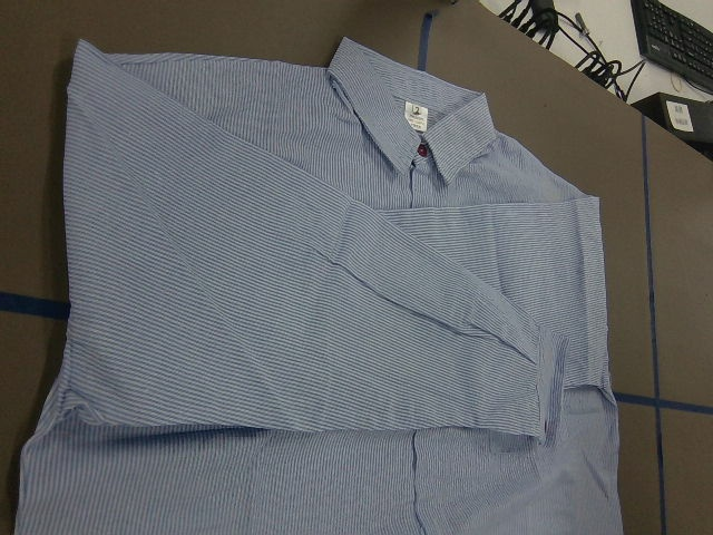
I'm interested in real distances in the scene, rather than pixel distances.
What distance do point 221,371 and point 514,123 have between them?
0.418 meters

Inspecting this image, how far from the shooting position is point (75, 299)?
29.6cm

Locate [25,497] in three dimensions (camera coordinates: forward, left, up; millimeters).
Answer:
(269, 174, -119)

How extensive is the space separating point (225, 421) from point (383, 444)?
138 mm

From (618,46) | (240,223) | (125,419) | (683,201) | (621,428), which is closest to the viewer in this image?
(125,419)

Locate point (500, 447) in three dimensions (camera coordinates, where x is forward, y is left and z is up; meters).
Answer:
(0.470, -0.130, -0.161)

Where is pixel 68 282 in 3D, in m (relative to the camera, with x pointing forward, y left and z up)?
(0.299, 0.167, -0.007)

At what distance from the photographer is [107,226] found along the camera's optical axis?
0.317m

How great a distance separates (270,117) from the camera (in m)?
0.394

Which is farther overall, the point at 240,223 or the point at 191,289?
the point at 240,223

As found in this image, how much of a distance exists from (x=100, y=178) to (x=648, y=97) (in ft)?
2.962

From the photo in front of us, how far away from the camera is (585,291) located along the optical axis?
1.866 ft

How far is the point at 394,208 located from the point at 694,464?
54.0cm

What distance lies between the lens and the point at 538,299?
53.2 cm

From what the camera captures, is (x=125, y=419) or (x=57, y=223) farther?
(x=57, y=223)

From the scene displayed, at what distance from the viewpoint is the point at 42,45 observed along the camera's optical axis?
1.037 ft

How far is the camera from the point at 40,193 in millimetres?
302

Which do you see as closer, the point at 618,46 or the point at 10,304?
the point at 10,304

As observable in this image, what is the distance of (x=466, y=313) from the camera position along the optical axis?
0.463 meters

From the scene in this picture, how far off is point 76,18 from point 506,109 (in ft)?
1.361

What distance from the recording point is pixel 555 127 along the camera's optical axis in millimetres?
612

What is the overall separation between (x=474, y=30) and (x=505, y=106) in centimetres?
8.7

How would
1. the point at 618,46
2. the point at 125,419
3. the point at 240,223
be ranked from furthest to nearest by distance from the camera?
the point at 618,46
the point at 240,223
the point at 125,419
